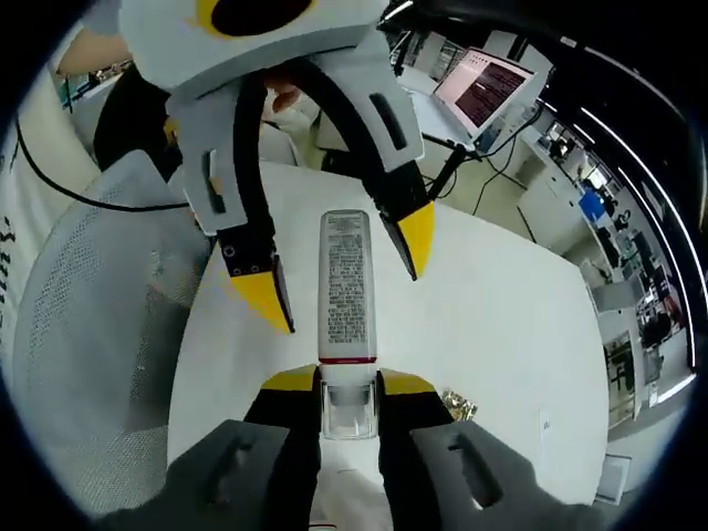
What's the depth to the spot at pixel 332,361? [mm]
104

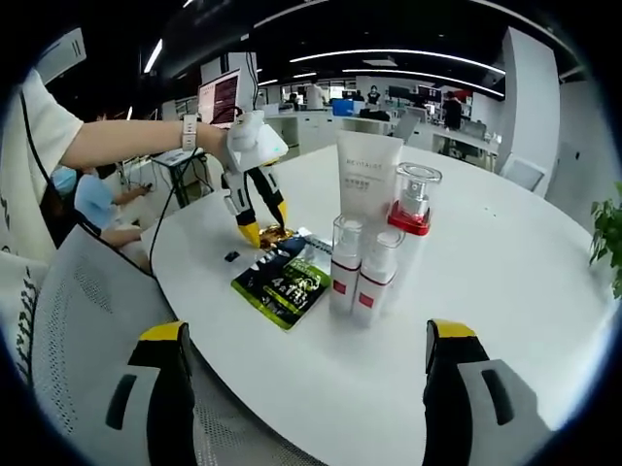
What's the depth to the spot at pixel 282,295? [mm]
251

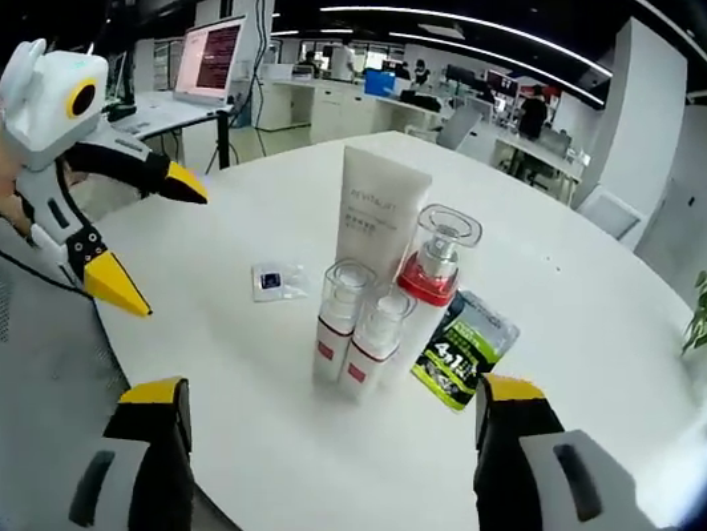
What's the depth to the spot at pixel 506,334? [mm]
313

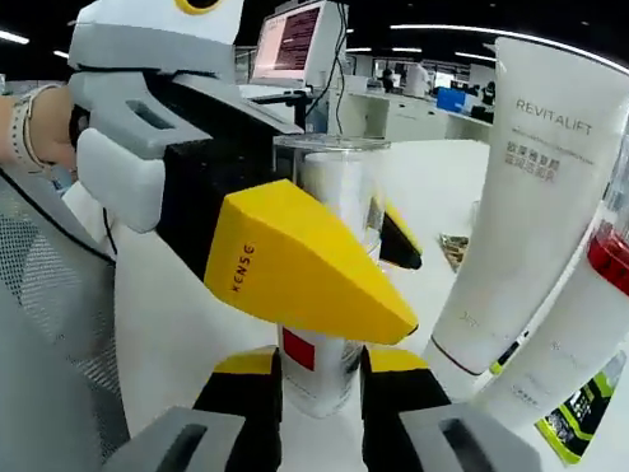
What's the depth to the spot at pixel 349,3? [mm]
3381

